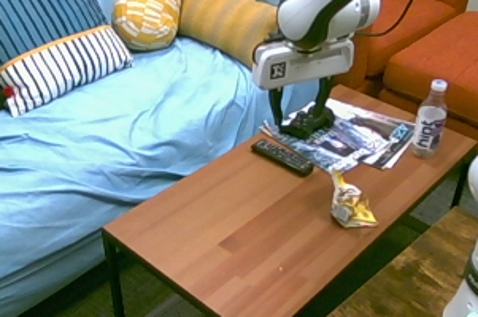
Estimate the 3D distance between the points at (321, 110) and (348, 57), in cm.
11.8
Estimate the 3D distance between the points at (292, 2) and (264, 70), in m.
0.192
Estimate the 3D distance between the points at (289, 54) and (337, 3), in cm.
23.6
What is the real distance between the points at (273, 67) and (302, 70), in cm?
6.1
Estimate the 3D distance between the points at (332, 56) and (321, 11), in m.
0.259
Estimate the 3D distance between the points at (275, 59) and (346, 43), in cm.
14.2
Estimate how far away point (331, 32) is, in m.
0.971
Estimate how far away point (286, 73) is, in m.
1.148
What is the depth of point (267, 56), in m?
1.110
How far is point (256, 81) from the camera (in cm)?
114.2
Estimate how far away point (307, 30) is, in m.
0.949
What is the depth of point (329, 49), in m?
1.162
